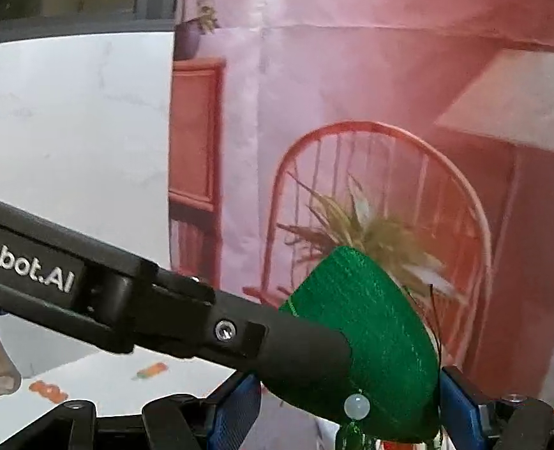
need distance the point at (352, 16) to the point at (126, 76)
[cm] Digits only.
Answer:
72.2
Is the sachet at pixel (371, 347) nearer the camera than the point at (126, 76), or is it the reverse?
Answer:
sachet at pixel (371, 347)
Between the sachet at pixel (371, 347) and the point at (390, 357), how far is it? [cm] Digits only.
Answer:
0.6
